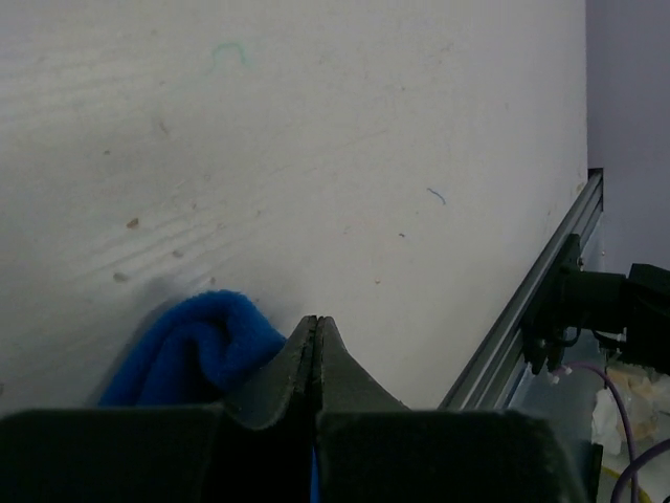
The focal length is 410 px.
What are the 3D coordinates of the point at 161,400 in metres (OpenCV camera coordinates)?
(-0.046, 0.037, 0.103)

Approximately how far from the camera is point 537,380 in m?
0.432

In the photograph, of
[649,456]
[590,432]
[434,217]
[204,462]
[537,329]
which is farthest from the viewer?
[590,432]

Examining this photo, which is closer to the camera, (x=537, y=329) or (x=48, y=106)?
(x=48, y=106)

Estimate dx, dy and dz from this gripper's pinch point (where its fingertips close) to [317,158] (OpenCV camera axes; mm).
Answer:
(-2, -64, 21)

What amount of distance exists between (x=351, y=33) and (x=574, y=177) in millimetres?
452

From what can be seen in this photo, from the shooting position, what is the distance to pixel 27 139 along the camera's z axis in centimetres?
9.6

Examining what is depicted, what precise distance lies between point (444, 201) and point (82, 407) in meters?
0.213

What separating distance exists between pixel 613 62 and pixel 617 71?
1.4 centimetres

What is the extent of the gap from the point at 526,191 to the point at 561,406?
32.6cm

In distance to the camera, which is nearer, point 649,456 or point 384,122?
point 384,122

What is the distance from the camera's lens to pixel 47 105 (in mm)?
98

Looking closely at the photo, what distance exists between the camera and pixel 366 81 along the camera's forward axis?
0.623 ft

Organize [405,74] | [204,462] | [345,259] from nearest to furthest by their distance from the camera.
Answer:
[204,462] → [345,259] → [405,74]

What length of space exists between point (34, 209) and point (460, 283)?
9.61 inches

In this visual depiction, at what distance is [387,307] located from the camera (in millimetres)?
217

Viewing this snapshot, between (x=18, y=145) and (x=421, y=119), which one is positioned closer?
(x=18, y=145)

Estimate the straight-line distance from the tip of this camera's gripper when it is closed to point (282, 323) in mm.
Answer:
20

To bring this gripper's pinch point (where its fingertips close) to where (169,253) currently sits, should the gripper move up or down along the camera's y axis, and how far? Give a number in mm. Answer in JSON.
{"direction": "up", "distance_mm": 25}

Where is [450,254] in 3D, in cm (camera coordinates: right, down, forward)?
(7.2, -0.1, 26.9)

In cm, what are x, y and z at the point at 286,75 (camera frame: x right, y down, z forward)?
(-2.1, -6.7, 15.3)

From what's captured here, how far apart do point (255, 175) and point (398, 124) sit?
0.097 meters

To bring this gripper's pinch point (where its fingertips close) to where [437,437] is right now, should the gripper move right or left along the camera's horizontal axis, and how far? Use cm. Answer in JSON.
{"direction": "right", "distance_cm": 1.6}

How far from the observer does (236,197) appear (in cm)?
14.1

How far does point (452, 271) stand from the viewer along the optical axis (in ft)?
0.894

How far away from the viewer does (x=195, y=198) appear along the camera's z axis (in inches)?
5.09

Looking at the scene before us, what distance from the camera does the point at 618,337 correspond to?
428 millimetres
